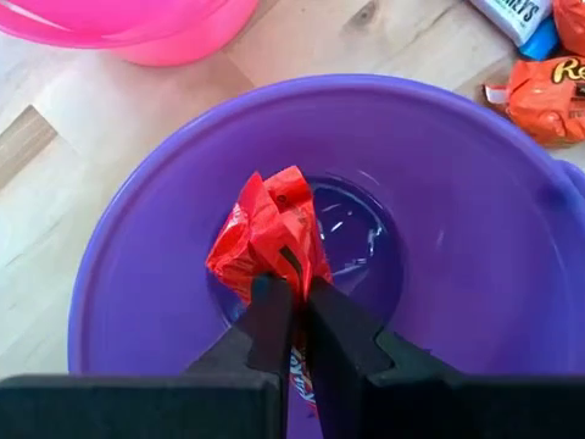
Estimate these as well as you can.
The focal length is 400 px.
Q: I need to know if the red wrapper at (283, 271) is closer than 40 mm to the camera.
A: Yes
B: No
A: B
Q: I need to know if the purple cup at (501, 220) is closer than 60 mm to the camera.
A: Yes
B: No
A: B
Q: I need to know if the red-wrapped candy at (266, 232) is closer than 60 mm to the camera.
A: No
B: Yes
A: A
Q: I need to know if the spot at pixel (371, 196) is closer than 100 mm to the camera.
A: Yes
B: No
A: B
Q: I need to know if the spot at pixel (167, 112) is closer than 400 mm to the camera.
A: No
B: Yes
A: B
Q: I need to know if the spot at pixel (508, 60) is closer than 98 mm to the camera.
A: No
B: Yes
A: A
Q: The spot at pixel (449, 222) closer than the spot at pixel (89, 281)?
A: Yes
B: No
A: B
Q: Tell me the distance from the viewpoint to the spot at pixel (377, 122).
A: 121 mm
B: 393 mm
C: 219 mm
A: A
